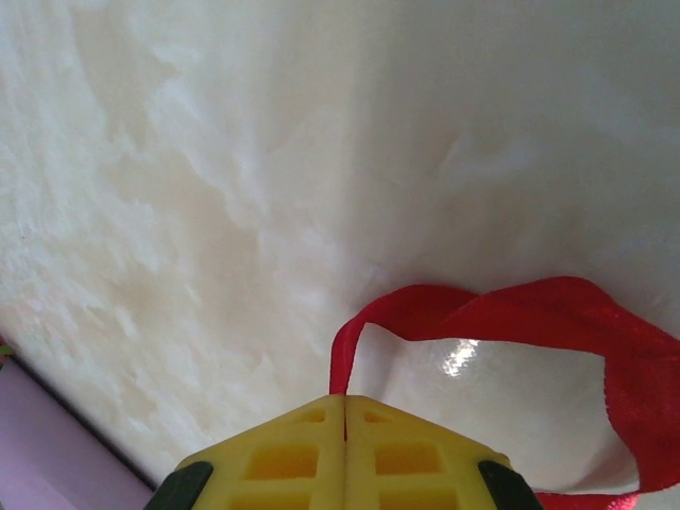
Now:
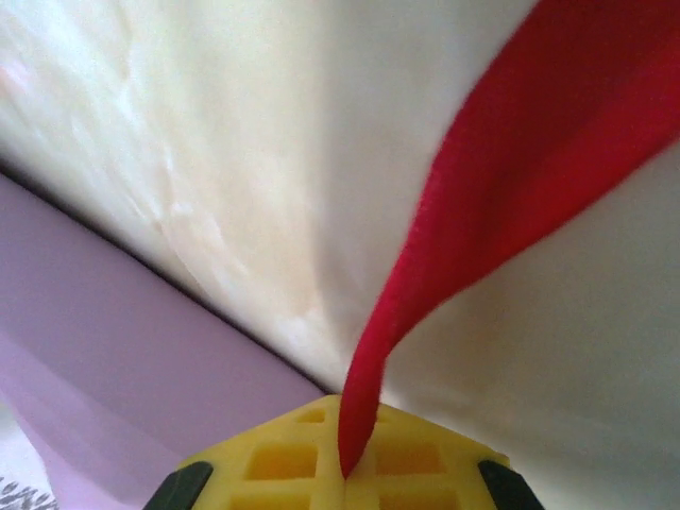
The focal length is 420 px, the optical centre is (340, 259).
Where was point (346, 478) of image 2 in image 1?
on the gripper
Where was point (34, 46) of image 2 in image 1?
[167, 434]
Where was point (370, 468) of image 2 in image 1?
on the gripper
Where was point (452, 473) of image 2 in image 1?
on the gripper
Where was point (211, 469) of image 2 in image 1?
on the gripper
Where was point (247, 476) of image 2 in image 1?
on the gripper
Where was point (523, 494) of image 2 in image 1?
on the gripper
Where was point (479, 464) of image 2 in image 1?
on the gripper
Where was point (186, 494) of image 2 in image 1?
on the gripper
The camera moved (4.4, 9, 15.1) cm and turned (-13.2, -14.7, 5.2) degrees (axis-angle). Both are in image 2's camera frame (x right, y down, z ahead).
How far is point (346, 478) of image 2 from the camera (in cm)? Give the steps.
Match in image 1: it moves with the camera, so can't triangulate
Depth by eye ≈ 6.0 cm
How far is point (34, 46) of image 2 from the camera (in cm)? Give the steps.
Match in image 1: (167, 434)
Lens distortion: small
With the camera's turn undone = (167, 434) rotated by (13.2, 14.7, -5.2) degrees = (301, 330)
Shift in y = 330 − 46 = 284 px
Pixels from centre = 330 − 259 = 71 px
Depth = (focal length × move down − pixels from centre × move ahead) / shift = (420 × 9 − 71 × 15.1) / 284 = (3780 − 1072.1) / 284 = 2707.9 / 284 = 9.5 cm
